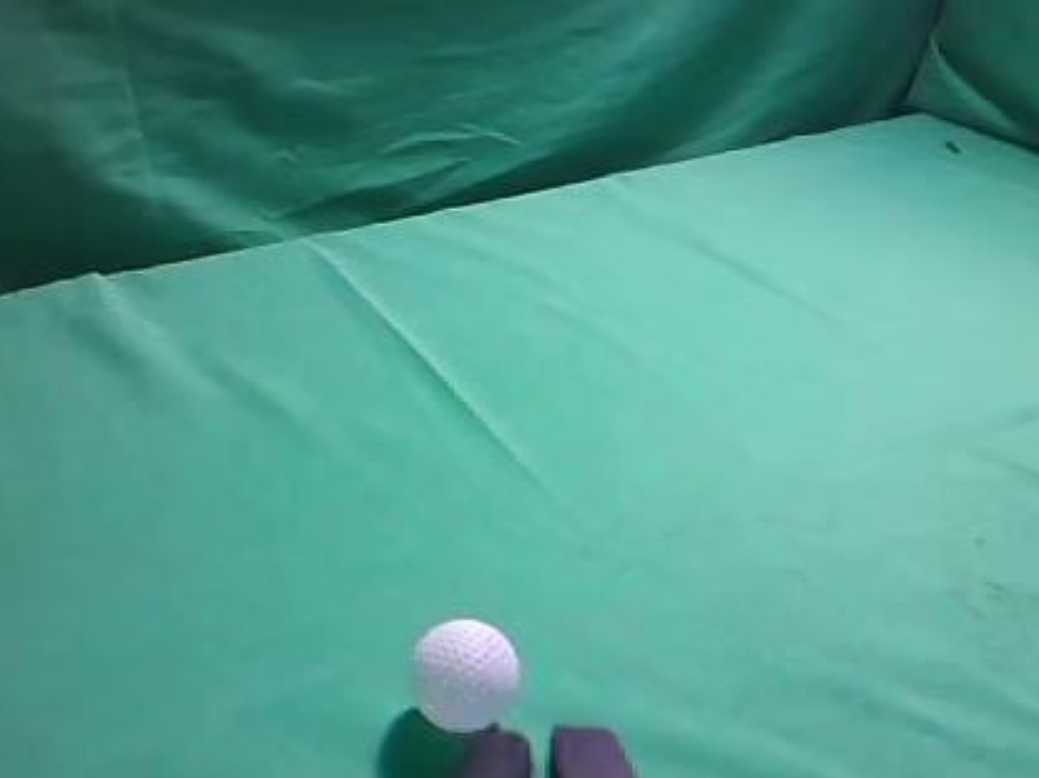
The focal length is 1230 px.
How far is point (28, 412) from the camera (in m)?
0.608
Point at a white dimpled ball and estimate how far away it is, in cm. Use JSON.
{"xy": [465, 661], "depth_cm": 42.8}
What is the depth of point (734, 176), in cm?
89.5
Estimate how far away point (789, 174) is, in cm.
90.4
